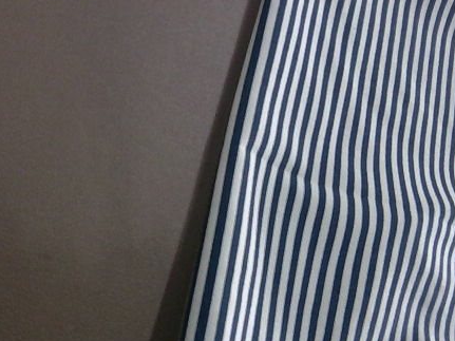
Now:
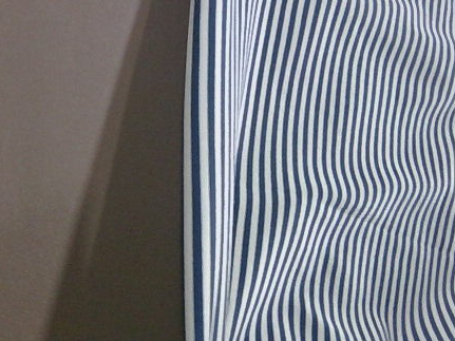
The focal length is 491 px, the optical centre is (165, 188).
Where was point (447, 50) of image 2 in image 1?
out of view
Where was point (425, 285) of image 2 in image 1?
out of view
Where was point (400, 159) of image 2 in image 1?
out of view
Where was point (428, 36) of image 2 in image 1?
out of view
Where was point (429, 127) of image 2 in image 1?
out of view
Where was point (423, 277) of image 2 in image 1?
out of view
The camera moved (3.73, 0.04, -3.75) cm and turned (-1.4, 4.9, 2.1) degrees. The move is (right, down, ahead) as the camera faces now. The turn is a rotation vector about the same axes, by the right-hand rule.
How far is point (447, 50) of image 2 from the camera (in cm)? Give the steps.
In image 1: out of view, so can't triangulate
Depth by eye ≈ 29.4 cm
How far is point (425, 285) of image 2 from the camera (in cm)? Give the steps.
In image 1: out of view, so can't triangulate
Depth by eye ≈ 27.0 cm
